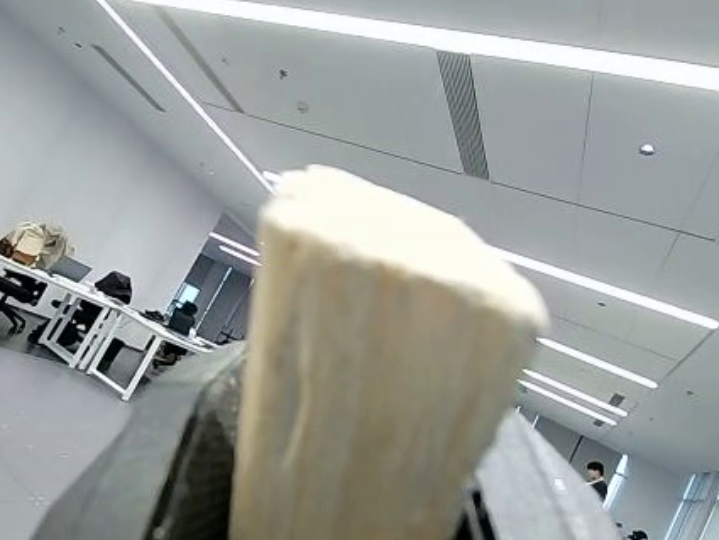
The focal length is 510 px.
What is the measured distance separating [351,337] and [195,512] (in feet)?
0.091

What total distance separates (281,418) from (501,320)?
0.026 metres

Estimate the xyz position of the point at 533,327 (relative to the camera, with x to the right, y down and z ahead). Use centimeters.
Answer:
(1.9, 0.6, 5.5)

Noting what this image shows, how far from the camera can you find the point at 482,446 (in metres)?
0.056

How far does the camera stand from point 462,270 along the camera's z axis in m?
0.055

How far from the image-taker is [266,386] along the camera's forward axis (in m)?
0.055

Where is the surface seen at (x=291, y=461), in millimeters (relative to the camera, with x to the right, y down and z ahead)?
(-8, 21, 55)

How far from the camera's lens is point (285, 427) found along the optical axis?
5.5cm

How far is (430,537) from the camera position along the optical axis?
5.7 centimetres

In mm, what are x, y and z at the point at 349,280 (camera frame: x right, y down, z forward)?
(-1, 1, 53)

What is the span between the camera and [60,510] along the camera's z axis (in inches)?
2.11

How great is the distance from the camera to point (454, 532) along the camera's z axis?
5.9cm

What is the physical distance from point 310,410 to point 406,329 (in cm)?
1.4

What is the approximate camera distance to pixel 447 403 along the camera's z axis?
54mm

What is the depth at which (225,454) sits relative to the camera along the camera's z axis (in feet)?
0.205
